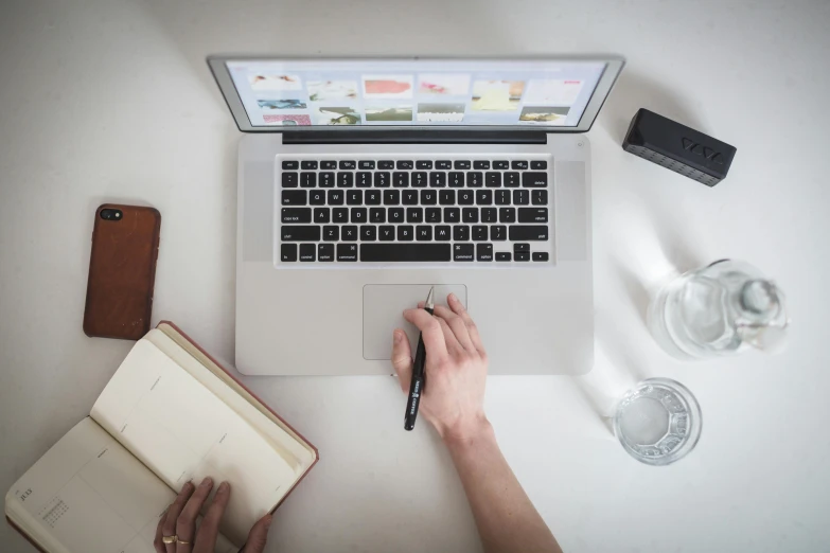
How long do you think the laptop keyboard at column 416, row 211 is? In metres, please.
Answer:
around 0.275 m
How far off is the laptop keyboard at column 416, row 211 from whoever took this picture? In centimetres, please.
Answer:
It's 65.5 cm away.
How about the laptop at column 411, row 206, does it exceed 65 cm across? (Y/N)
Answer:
N.
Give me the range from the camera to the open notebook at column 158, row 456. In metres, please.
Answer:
Close to 0.635 m.
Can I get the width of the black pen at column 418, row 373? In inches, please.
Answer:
My estimate is 0.5 in.
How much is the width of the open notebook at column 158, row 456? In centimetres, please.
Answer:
roughly 27.9 cm
